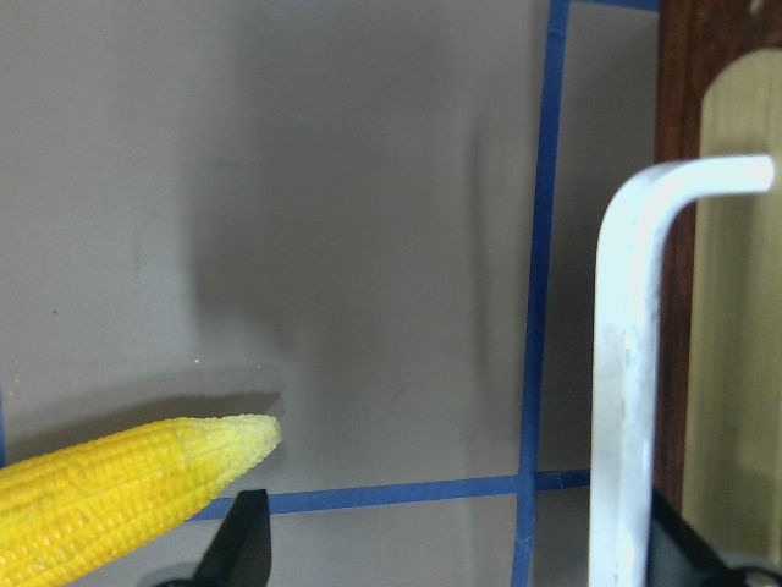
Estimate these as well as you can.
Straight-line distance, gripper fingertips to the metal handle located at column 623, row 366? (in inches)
Roughly 2.5 inches.

